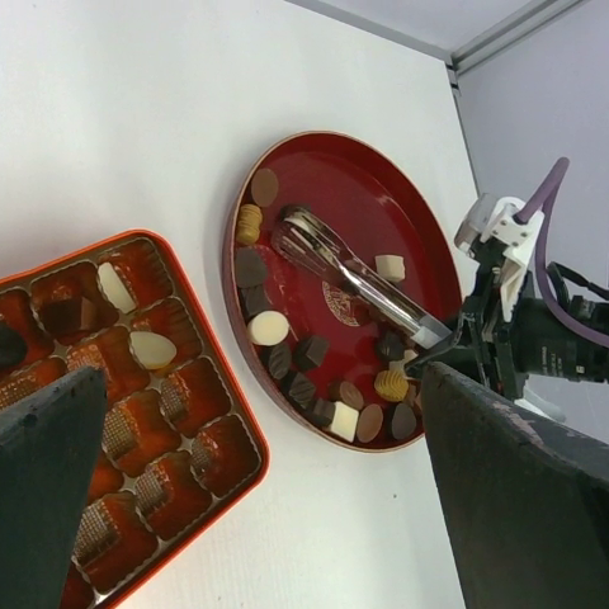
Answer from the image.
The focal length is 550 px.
The orange gridded box seen at (183, 457) would fall on which page of a book spread, right or left, if the image is printed mirrored?
right
Which half, bottom or top, does the orange gridded box seen at (183, 457) occupy after the frame is given a three-quarter turn anticlockwise?
top
